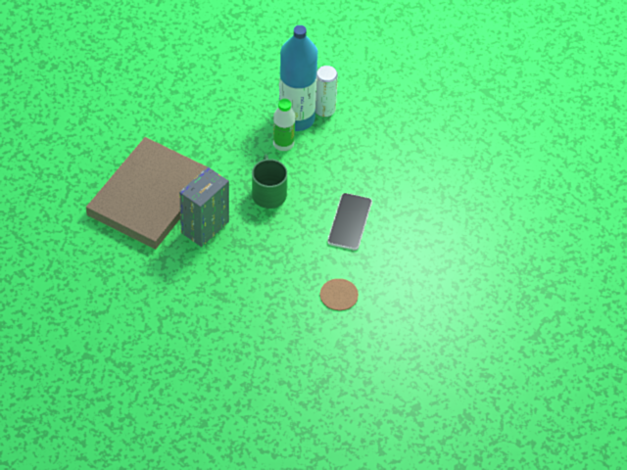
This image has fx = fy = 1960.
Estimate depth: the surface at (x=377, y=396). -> 4.27m
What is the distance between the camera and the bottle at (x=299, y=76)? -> 4.56m
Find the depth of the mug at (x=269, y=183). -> 4.61m
